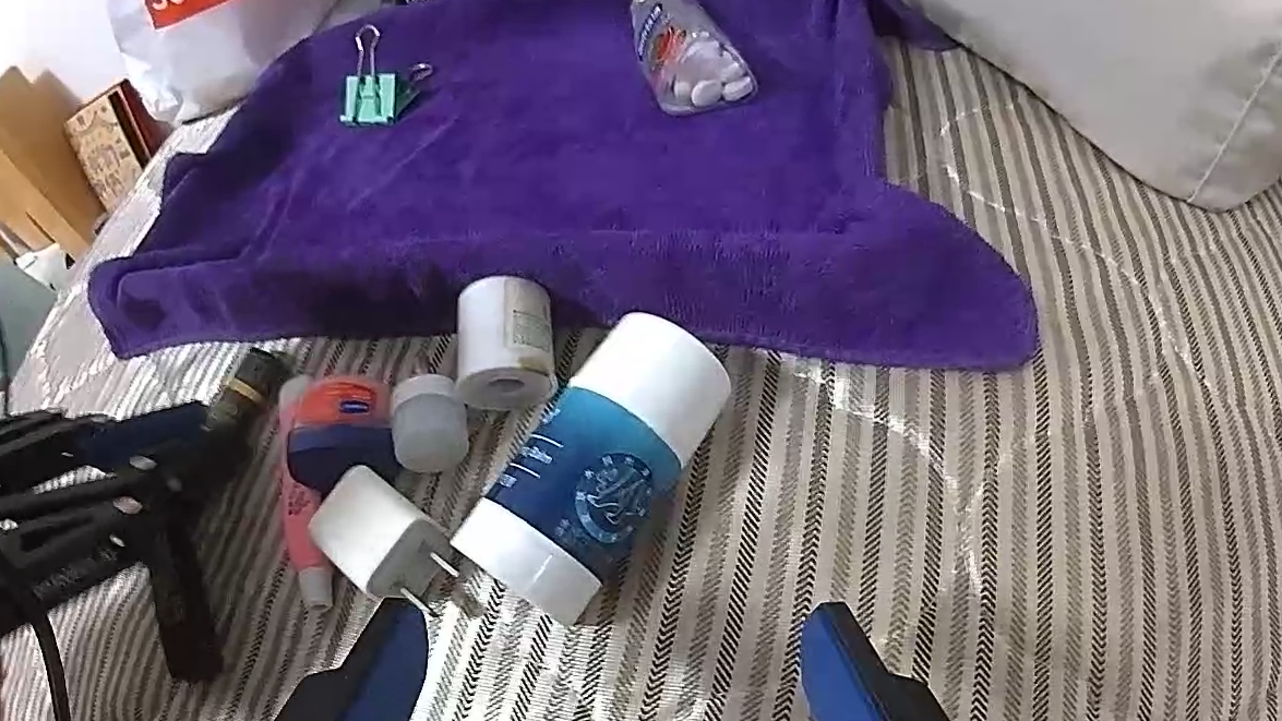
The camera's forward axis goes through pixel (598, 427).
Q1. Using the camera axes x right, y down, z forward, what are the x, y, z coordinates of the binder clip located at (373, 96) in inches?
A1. [-5.0, -7.0, 11.9]

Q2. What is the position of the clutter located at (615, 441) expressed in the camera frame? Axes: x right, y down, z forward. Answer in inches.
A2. [0.0, 0.0, 6.1]

